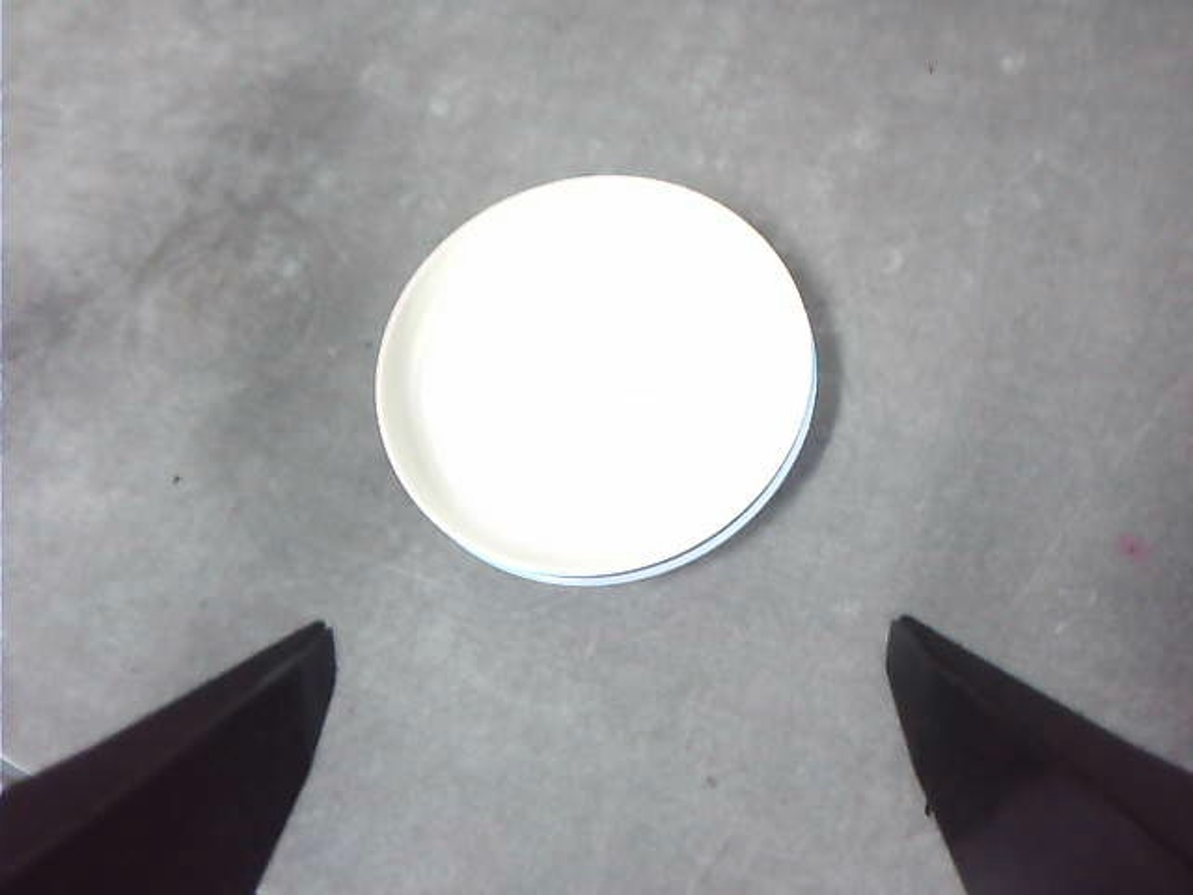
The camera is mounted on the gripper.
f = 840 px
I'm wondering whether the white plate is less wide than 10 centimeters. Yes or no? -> no
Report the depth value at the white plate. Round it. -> The camera depth at the white plate is 42 centimeters.
